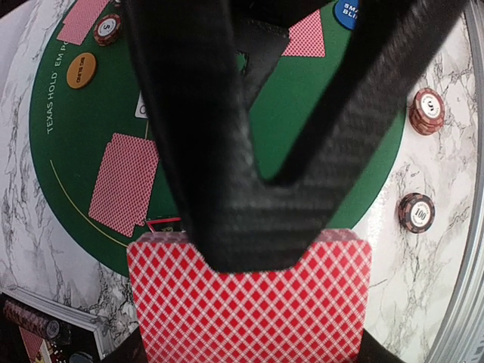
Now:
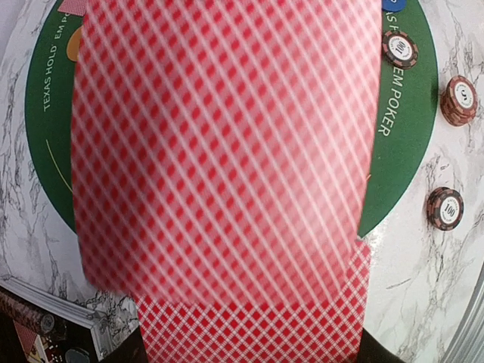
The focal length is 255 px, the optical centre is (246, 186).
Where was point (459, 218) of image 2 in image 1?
[430, 221]
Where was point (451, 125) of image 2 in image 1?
[420, 135]
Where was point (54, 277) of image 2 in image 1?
[59, 286]
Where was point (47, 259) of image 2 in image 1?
[52, 269]
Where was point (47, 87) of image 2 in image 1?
[49, 111]
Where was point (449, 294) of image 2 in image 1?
[428, 293]
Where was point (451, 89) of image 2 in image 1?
[417, 101]
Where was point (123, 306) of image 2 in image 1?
[123, 310]
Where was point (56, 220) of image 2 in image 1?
[61, 233]
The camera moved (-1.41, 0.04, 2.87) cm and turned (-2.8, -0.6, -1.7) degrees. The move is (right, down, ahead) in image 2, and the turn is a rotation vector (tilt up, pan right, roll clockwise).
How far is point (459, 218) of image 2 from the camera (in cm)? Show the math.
Match in image 1: (430, 221)
Lens distortion: too large to triangulate
Estimated depth: about 18.7 cm
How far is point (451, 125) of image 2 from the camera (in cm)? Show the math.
Match in image 1: (420, 135)
Lens distortion: too large to triangulate
Estimated depth: about 19.5 cm
